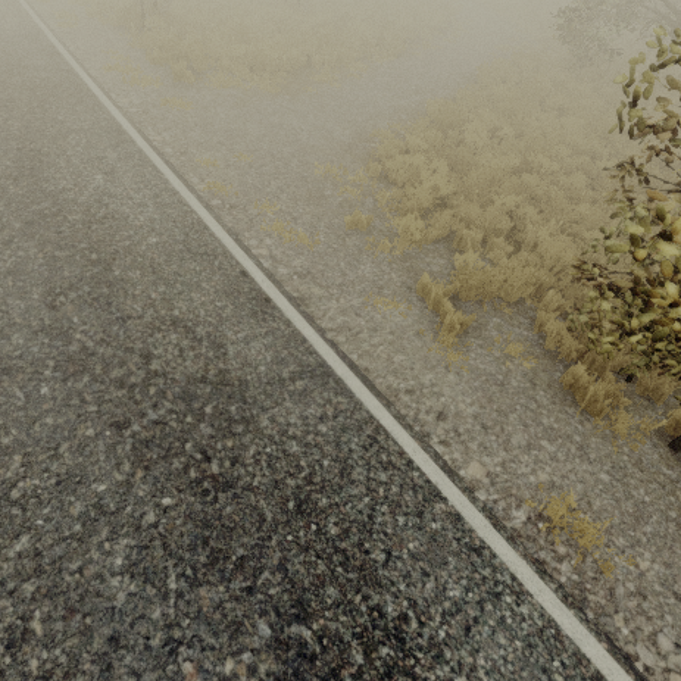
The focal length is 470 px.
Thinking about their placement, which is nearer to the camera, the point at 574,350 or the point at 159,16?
the point at 574,350

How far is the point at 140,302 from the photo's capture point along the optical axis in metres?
5.32

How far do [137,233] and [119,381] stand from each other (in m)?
2.55

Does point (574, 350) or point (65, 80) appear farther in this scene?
point (65, 80)

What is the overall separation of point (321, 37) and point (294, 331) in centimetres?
1286

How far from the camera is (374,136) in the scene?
34.5ft

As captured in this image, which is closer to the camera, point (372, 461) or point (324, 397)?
point (372, 461)

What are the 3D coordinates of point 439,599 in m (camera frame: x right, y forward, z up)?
(0.73, 3.80, -1.92)

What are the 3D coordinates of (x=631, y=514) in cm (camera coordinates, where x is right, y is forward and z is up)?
(276, 479, -161)

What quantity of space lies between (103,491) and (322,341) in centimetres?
262

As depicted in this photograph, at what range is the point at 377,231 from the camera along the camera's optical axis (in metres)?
7.46

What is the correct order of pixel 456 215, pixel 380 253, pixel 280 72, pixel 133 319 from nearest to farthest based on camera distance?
pixel 133 319 → pixel 380 253 → pixel 456 215 → pixel 280 72

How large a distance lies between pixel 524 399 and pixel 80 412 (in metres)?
4.62

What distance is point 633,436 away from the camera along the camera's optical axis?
5.39 m

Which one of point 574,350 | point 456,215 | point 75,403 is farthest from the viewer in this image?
point 456,215

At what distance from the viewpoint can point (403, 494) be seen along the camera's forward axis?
4338 millimetres

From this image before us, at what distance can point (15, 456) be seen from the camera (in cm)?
391

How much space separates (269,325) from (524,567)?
3347 millimetres

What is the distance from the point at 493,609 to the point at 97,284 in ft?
16.6

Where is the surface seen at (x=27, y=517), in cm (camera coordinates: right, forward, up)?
(-236, 363, -130)

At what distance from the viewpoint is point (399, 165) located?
8719 mm

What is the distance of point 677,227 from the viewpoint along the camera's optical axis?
2328mm

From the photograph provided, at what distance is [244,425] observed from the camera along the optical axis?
449 centimetres
